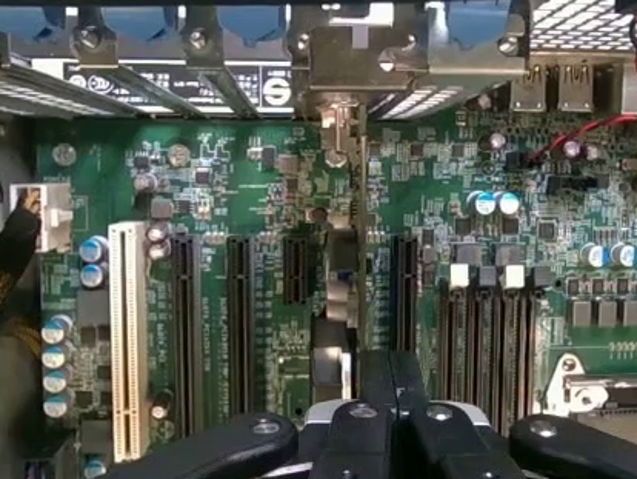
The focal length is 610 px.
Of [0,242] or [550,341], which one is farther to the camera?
[550,341]

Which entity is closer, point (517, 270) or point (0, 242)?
point (0, 242)

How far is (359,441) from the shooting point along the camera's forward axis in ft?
0.34

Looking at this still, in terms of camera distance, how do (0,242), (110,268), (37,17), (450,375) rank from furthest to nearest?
(450,375), (110,268), (0,242), (37,17)

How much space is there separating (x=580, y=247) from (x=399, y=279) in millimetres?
74

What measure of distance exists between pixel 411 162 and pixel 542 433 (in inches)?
5.42

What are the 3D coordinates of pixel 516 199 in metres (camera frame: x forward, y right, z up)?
(0.223, 0.074, 0.015)

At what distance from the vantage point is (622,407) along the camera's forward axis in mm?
239

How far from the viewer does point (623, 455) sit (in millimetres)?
98

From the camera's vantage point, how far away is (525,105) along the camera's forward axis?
21.2 centimetres

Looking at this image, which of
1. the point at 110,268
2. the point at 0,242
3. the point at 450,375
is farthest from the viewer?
the point at 450,375

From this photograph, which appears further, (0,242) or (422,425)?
(0,242)

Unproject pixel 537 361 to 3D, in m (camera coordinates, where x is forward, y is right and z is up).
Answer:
(0.238, 0.087, -0.048)

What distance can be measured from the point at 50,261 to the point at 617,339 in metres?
0.22

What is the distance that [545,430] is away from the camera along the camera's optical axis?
0.11m

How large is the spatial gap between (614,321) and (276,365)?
13.3cm

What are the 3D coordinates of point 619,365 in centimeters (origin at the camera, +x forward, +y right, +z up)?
(23.9, 12.0, -5.0)

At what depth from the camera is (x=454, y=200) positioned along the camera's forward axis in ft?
0.76

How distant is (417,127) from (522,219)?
54 mm

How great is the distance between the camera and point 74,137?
8.82 inches

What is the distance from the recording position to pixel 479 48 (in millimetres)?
117

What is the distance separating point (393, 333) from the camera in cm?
23.1

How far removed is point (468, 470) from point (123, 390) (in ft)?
0.52
